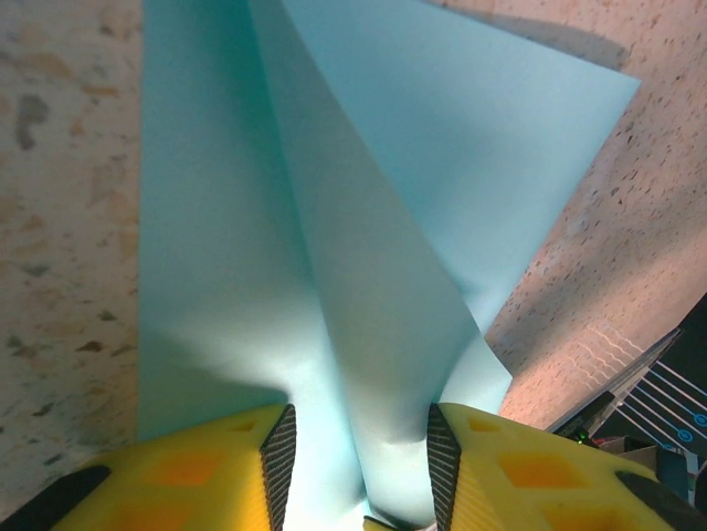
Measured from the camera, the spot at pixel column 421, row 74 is 6cm away.
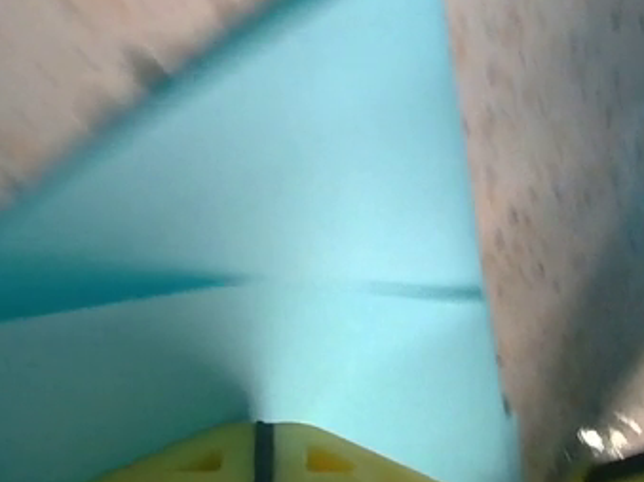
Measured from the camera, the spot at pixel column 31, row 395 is 7cm away.
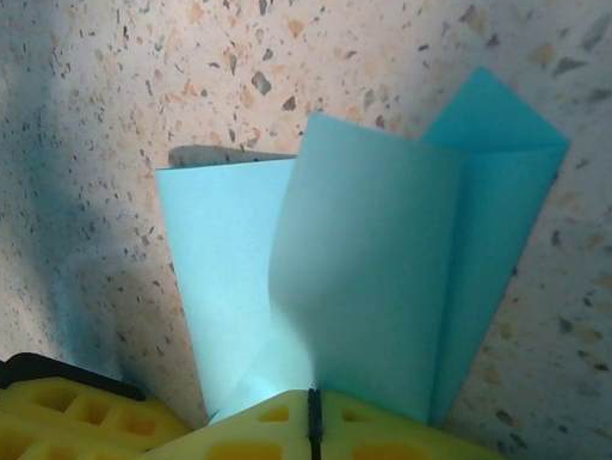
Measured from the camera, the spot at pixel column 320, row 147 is 8cm away.
